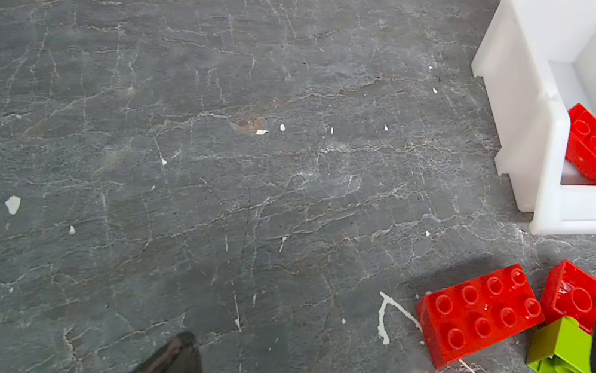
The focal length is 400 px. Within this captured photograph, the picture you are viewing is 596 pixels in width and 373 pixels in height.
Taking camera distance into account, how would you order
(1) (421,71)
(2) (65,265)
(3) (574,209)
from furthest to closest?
(1) (421,71) → (2) (65,265) → (3) (574,209)

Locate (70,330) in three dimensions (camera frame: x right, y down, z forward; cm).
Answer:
(-10.0, 6.0, 23.0)

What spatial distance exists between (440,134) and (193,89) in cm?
17.6

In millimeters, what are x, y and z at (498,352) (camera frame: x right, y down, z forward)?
(111, 86, 214)

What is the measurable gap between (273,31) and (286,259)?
0.177m

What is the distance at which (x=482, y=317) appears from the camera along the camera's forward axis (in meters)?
0.200

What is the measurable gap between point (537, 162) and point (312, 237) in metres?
0.142

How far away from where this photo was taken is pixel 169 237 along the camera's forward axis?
9.84 inches

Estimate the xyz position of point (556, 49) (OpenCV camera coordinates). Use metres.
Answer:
(0.229, -0.113, 0.304)

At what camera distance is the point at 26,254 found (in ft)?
0.813

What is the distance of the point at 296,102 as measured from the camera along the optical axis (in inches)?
11.57

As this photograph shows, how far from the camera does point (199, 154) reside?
275mm

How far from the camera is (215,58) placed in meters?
0.312

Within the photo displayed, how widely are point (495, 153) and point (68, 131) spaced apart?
27.9cm

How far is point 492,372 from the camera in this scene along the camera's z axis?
0.689 feet

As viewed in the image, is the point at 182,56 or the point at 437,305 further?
the point at 182,56

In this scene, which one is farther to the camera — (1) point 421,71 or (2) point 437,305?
(1) point 421,71

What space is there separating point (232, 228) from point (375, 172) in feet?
0.307

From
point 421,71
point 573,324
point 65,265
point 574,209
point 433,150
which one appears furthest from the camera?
point 421,71

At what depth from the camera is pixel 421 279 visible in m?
0.234

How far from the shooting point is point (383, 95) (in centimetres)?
29.9

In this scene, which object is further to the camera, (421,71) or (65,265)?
(421,71)

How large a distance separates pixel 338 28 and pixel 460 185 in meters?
0.162
